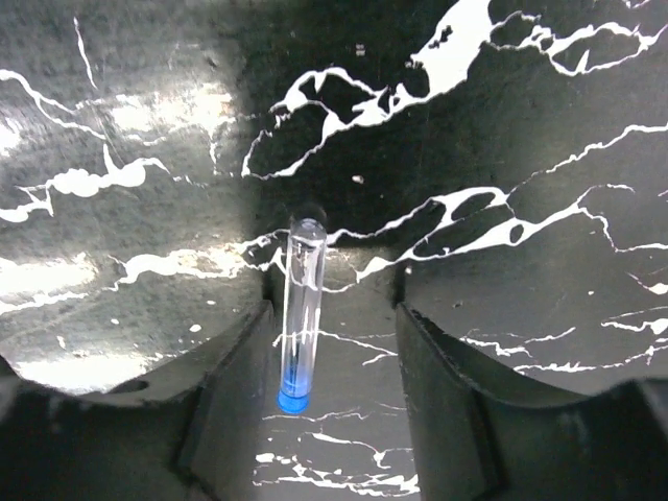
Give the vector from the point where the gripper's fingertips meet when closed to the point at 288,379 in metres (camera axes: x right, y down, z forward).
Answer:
(-0.018, 0.030, 0.014)

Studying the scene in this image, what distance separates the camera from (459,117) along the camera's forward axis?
114mm

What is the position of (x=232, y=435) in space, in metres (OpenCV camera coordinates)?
(-0.023, 0.039, 0.088)

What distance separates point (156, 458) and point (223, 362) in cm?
3.2

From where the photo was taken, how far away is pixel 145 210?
0.420 feet

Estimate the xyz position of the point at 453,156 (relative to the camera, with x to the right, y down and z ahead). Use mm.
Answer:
(34, -29, 120)

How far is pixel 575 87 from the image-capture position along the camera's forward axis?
0.361ft

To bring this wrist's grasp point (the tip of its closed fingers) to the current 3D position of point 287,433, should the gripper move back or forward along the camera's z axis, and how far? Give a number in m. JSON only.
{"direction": "forward", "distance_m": 0.049}

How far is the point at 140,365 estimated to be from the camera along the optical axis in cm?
16.8

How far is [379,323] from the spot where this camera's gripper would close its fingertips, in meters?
0.021

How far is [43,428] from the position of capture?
3.8 centimetres

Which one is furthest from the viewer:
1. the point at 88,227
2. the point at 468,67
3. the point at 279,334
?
the point at 279,334

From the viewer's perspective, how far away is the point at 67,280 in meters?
0.142

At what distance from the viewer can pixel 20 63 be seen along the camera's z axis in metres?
0.104

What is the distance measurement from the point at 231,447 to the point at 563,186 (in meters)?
0.119

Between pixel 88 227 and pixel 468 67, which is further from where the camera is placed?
pixel 88 227

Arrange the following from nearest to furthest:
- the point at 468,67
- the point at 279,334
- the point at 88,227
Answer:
the point at 468,67 → the point at 88,227 → the point at 279,334

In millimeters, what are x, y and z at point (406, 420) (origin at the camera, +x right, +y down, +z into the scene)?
(32, 78, 193)

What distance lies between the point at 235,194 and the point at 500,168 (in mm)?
81

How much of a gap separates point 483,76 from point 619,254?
84 mm

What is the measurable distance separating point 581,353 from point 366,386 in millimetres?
92

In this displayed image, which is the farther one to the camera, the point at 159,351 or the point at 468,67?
the point at 159,351

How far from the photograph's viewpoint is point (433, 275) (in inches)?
5.71

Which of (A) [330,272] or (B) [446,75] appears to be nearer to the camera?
(B) [446,75]

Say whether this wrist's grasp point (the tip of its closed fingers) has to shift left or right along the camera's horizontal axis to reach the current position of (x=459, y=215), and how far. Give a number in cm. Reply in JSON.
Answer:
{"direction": "right", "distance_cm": 4.1}

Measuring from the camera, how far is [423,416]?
0.099 meters

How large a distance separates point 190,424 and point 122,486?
0.014 metres
